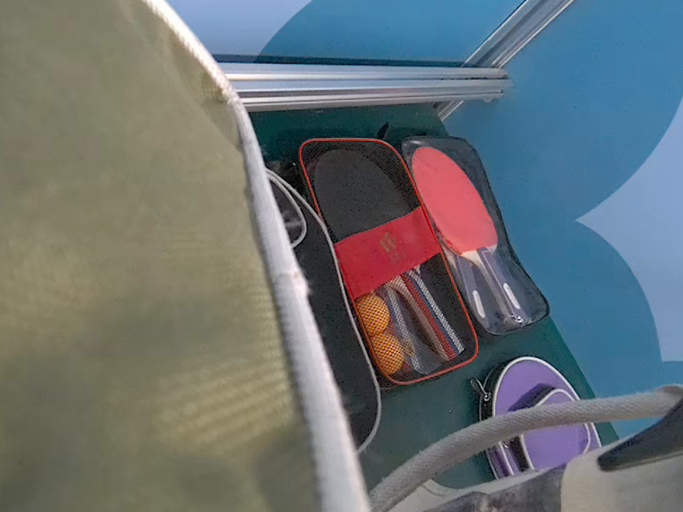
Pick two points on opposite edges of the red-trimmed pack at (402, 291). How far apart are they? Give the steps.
Actual span ≈ 25.9 cm
Opposite edges: (346, 139), (434, 375)
Span in the image = √((434 − 346)² + (375 − 139)²) = 252 px
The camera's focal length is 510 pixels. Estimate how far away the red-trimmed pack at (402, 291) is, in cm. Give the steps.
Depth = focal length × actual span / span in the image = 510 × 25.9 / 252 = 52.4 cm
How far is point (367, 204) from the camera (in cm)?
56.3
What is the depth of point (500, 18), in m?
0.707
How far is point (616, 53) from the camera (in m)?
0.660
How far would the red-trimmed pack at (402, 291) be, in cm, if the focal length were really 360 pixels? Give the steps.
Depth = focal length × actual span / span in the image = 360 × 25.9 / 252 = 37.0 cm
